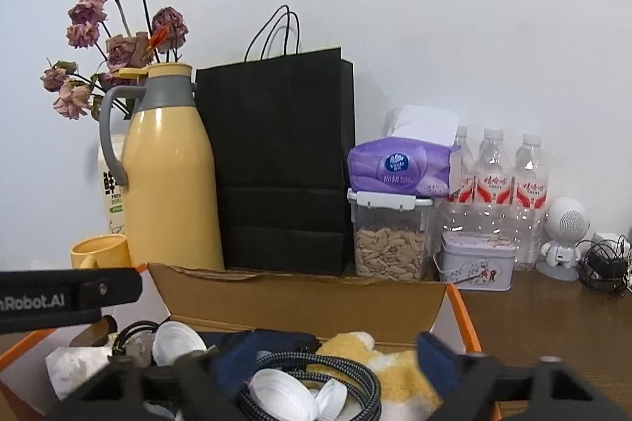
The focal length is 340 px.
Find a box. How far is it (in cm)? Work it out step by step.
Pixel: (391, 226)
Endpoints: (354, 232), (432, 240)
Span in the image = √((432 - 354)² + (240 - 232)²) = 78 px
Physical span ≈ 10.8 cm
Distance = focal length × physical span / span in the image = 340 × 10.8 / 78 = 47.1 cm
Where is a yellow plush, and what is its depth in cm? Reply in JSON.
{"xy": [409, 395], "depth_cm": 18.6}
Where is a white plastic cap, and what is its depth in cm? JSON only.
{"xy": [528, 138], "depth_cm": 45.6}
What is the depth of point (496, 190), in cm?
47.5
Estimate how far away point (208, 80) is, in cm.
46.4
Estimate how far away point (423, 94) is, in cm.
49.5
